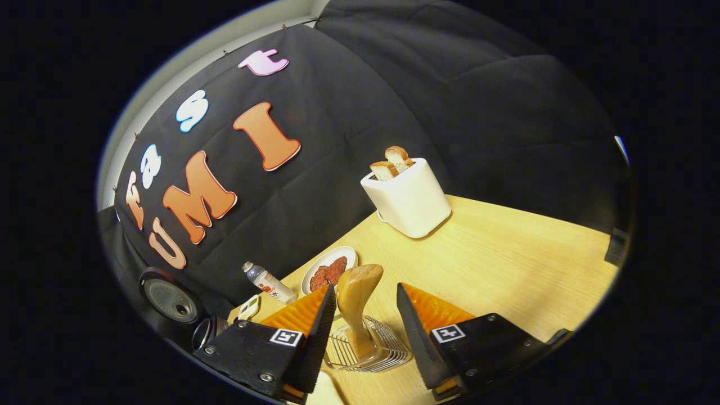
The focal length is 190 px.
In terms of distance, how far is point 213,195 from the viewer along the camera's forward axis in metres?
0.49

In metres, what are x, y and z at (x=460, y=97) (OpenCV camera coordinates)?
(0.297, -0.373, 0.387)

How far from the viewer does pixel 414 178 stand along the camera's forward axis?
11.36 inches

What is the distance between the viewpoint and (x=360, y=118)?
571 mm

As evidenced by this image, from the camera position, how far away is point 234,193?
0.51 m

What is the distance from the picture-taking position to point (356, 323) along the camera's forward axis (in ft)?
0.35

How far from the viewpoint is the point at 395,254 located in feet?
1.16

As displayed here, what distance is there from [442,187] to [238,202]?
782 mm

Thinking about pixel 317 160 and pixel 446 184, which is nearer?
pixel 317 160

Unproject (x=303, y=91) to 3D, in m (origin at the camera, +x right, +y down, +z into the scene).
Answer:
(-0.211, -0.468, 0.503)

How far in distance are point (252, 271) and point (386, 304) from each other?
0.32m

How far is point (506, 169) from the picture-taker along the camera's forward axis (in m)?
0.42

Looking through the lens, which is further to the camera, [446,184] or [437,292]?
[446,184]

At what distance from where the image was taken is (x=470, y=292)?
17.8 centimetres

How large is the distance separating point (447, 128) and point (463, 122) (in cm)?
7.5

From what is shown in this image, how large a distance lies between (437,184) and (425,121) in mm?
411

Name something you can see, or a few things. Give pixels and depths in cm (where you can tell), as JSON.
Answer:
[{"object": "wire holder", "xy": [368, 349]}, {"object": "spoon", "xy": [357, 298], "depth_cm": 9.8}]

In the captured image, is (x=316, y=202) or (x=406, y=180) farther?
(x=316, y=202)
